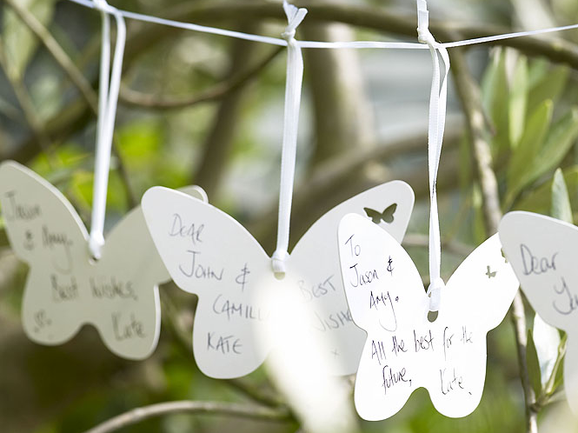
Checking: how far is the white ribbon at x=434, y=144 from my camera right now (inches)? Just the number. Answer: 15.6
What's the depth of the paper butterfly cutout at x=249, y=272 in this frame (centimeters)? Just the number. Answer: 41.4
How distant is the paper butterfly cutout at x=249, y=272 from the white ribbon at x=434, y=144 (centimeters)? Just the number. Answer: 8.6
